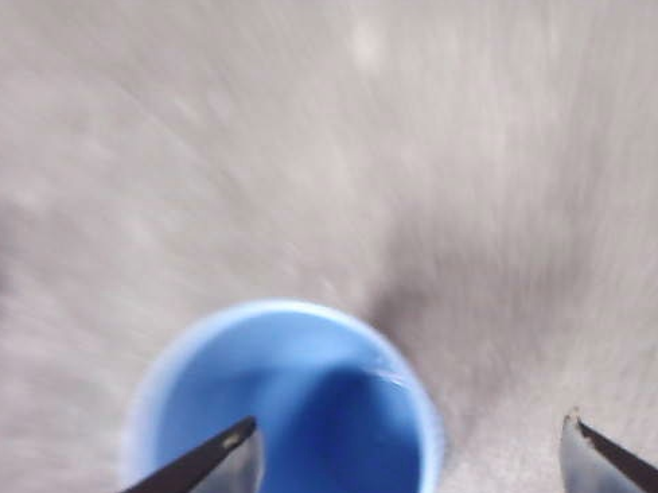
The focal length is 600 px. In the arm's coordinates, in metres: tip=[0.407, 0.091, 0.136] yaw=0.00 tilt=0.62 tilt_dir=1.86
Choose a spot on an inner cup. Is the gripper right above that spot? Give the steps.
Inner cup: at (342, 411)
Where the gripper would land: (468, 442)
Error right in the image ≈ -0.053 m
Error up in the image ≈ 0.013 m
Image right, in the arm's axes = (cos(yaw), sin(yaw)) = (cos(0.00), sin(0.00)) = (1.000, 0.000)
Image up, in the arm's axes = (-sin(yaw), cos(yaw)) = (0.000, 1.000)
Move = error right × image right + error up × image up = -0.053 × (1.000, 0.000) + 0.013 × (0.000, 1.000) = (-0.053, 0.013) m
Target = tip + move = (0.407, 0.091) + (-0.053, 0.013) = (0.354, 0.104) m
Length of the move = √((-0.053)² + 0.013²) = 0.055 m
Lined up (within 0.02 m)? 0.055 ≥ 0.02, so no
